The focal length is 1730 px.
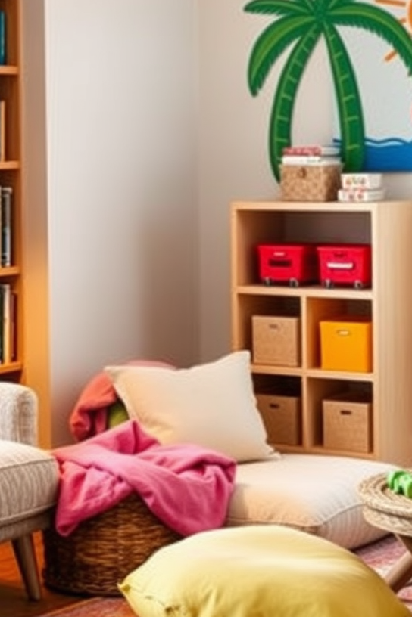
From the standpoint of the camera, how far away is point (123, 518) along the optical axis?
491 centimetres

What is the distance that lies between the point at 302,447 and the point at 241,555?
2024mm

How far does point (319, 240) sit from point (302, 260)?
33 cm

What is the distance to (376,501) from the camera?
14.2 ft

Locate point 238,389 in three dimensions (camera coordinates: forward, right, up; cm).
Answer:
(570, 11, -26)

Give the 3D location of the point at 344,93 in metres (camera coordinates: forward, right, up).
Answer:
(6.44, 0.52, 0.80)

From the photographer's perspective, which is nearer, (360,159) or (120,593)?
(120,593)

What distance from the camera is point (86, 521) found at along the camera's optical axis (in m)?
4.90

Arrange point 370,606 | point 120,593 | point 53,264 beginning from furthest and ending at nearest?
point 53,264, point 120,593, point 370,606

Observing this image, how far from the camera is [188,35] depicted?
674 centimetres

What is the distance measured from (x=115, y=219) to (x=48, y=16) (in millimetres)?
809

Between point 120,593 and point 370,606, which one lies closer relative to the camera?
point 370,606

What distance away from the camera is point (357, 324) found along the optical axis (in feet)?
20.1

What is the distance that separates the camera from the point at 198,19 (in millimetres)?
6787

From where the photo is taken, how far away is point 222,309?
269 inches

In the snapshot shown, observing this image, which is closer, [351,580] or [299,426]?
[351,580]

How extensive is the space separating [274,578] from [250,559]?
15cm

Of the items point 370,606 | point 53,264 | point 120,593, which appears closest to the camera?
point 370,606

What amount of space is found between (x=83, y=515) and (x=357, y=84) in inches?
90.7

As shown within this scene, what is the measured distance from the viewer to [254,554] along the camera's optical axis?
4.32 metres

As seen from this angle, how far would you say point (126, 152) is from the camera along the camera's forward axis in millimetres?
6396

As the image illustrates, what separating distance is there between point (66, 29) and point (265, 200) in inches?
41.6

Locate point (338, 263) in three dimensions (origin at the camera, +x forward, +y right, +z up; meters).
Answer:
(6.20, 0.47, 0.16)
